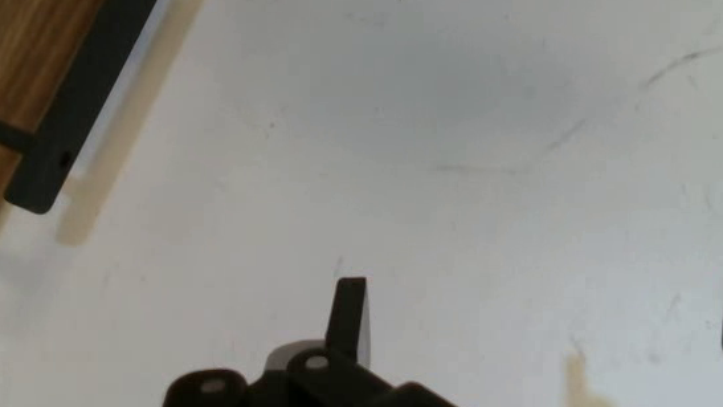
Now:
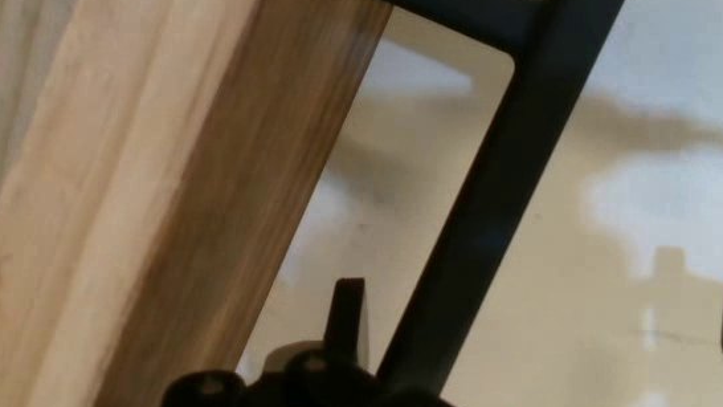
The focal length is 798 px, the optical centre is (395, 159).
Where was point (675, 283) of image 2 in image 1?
[456, 133]
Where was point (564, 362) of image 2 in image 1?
[394, 187]
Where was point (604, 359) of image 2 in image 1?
[417, 182]
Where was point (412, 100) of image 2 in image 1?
[302, 47]
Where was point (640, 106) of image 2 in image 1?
[430, 39]
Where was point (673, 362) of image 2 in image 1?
[457, 179]
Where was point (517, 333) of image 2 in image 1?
[365, 173]
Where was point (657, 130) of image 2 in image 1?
[440, 50]
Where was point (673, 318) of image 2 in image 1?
[455, 153]
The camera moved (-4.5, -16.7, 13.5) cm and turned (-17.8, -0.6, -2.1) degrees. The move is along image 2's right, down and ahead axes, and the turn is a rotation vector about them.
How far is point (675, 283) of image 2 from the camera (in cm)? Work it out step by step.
Match in image 1: (456, 133)
Lens distortion: small
With the camera's turn undone = (456, 133) rotated by (17.8, 0.6, 2.1) degrees = (474, -124)
Shift in y = -124 − 283 = -407 px
Pixels from centre = -124 − 159 = -283 px
Depth = (focal length × move down − pixels from centre × move ahead) / shift = (798 × (-16.7) − (-283) × 13.5) / (-407) = (-13326.6 − (-3820.5)) / (-407) = -9506.1 / (-407) = 23.4 cm
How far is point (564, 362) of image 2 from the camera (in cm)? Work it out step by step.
Match in image 1: (394, 187)
Lens distortion: small
With the camera's turn undone = (394, 187) rotated by (17.8, 0.6, 2.1) degrees = (406, -67)
Shift in y = -67 − 362 = -429 px
Pixels from centre = -67 − 159 = -226 px
Depth = (focal length × move down − pixels from centre × move ahead) / shift = (798 × (-16.7) − (-226) × 13.5) / (-429) = (-13326.6 − (-3051)) / (-429) = -10275.6 / (-429) = 24.0 cm
